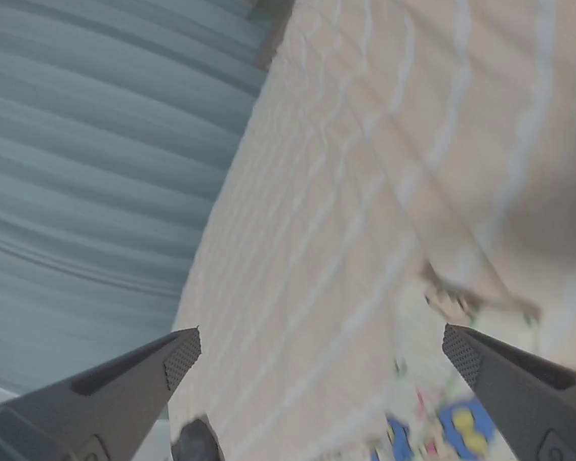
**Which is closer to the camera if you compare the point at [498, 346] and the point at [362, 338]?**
The point at [498, 346].

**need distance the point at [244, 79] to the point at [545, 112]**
About 133.7 cm.

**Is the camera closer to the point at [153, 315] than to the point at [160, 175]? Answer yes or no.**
No.

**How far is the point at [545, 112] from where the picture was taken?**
About 12.1 cm.

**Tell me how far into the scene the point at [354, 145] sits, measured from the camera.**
About 31.7 cm.

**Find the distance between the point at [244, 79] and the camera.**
About 119.4 cm.

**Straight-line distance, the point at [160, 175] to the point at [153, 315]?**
About 92.3 cm.

